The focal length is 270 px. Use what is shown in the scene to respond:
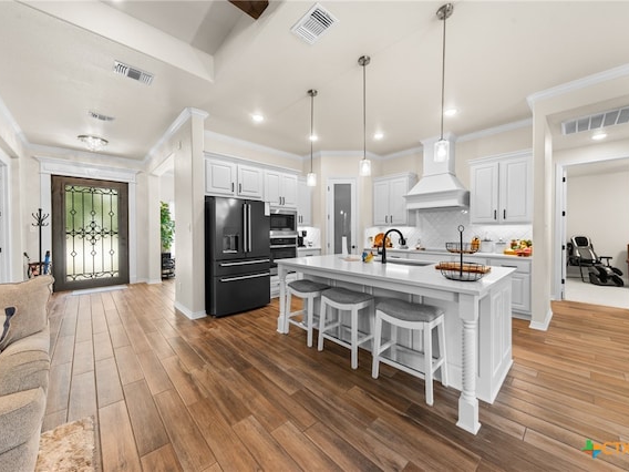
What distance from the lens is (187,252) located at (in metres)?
4.05

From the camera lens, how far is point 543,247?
3288 millimetres

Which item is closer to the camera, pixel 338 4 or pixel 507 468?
pixel 507 468

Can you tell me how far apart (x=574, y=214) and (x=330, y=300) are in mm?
8098

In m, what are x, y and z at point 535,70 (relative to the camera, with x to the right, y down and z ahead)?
(2.34, -1.75, 2.78)

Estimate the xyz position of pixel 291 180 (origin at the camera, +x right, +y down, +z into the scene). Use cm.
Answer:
(-44, -110, 533)

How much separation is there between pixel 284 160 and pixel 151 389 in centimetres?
477

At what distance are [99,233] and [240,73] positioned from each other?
537 centimetres

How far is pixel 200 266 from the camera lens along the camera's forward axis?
12.9ft

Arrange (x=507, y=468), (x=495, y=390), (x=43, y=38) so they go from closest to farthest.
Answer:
(x=507, y=468) < (x=495, y=390) < (x=43, y=38)

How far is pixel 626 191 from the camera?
245 inches

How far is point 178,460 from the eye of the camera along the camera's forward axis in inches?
59.7

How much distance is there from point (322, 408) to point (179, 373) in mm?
1339

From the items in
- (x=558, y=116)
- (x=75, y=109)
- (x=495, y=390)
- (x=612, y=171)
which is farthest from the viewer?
(x=612, y=171)

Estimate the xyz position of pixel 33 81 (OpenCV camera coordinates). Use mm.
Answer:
(-3169, -1748, 3147)

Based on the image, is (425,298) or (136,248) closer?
(425,298)

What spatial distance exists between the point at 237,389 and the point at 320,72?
314 centimetres

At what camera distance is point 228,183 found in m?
4.34

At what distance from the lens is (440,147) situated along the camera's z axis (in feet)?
7.94

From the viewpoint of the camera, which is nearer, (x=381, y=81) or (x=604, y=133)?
(x=381, y=81)

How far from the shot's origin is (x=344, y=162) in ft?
18.8

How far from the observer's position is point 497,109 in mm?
3676

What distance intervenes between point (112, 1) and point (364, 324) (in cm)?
370
